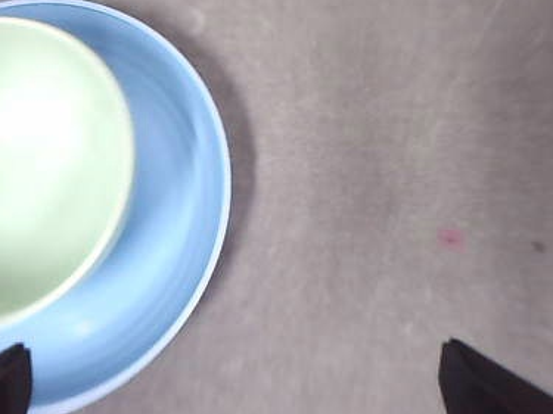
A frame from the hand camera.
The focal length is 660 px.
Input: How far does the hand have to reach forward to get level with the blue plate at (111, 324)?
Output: 0.167 m.
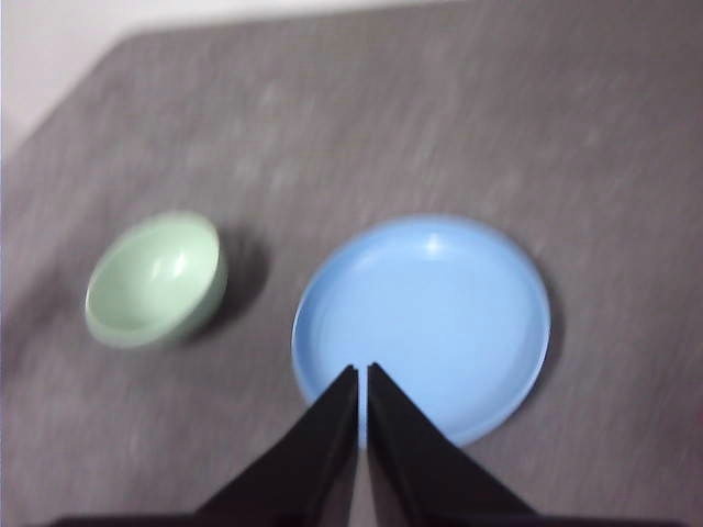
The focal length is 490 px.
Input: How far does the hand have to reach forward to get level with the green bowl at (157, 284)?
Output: 0.361 m.
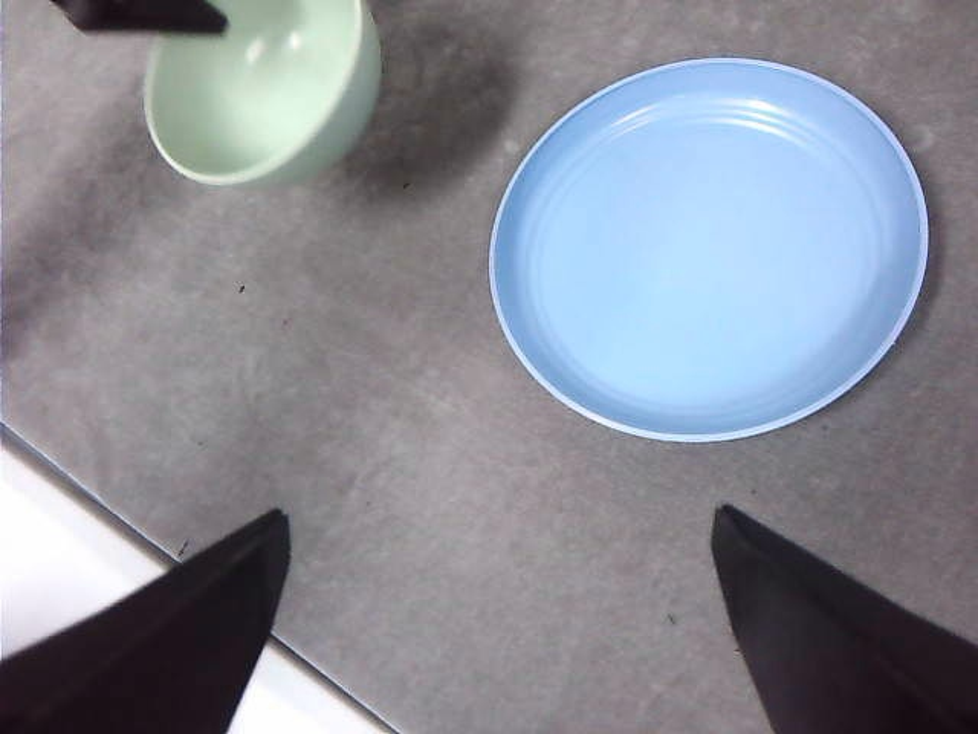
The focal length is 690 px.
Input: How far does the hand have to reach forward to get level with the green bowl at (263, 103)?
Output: 0.319 m.
